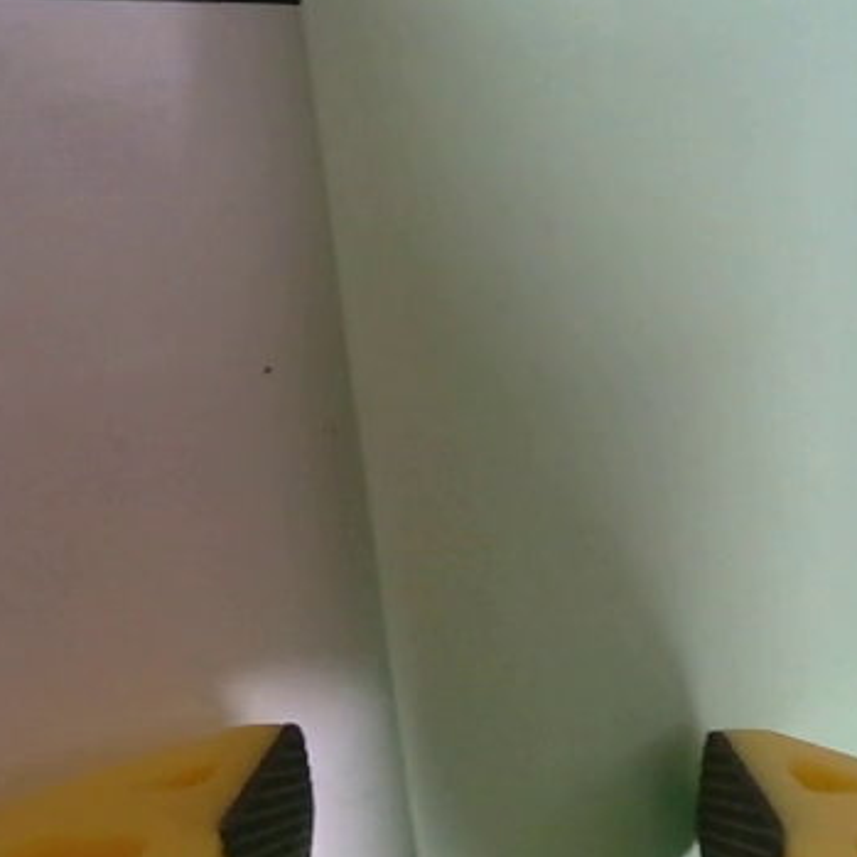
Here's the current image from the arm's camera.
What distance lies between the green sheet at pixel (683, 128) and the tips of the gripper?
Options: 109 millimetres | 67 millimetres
67 millimetres
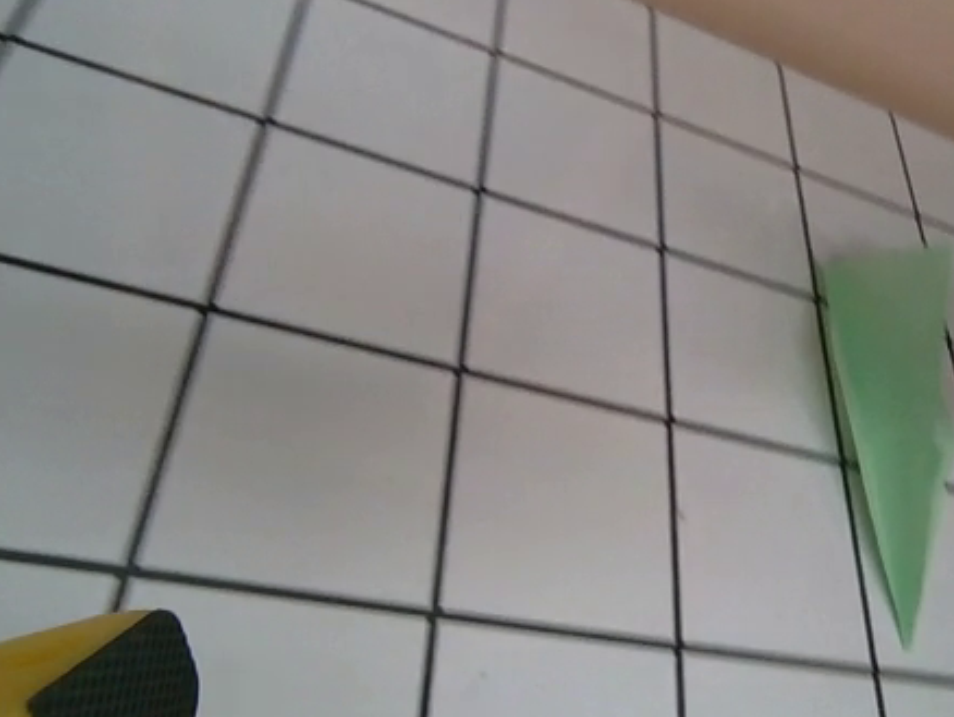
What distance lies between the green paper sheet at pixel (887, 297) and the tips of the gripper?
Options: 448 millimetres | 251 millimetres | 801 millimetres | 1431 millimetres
448 millimetres
